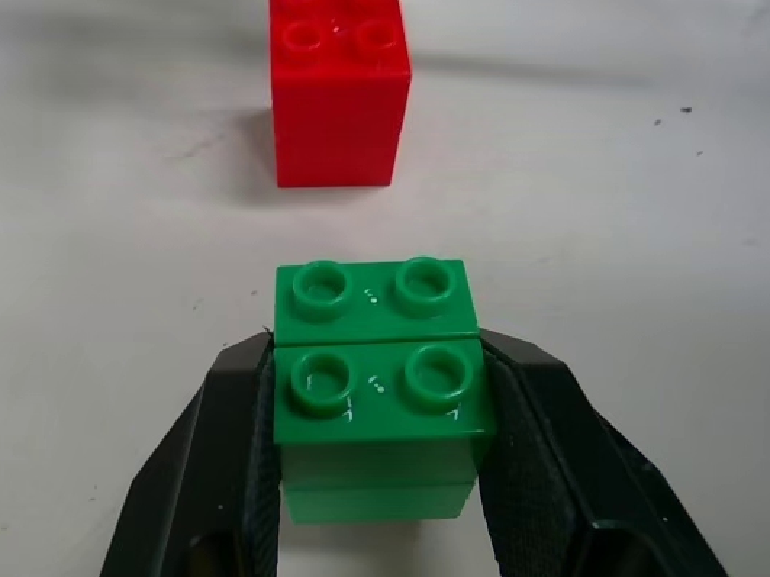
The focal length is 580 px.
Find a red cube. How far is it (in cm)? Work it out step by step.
Pixel: (338, 47)
Opposite edges: (271, 81), (409, 81)
Span in the image = 409 − 271 = 138 px
Physical span ≈ 2.9 cm
Distance from the camera = focal length × physical span ÷ span in the image = 580 × 2.9 ÷ 138 = 12.2 cm
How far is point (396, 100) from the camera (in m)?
0.124
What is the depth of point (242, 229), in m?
0.142
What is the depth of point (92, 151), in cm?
15.1
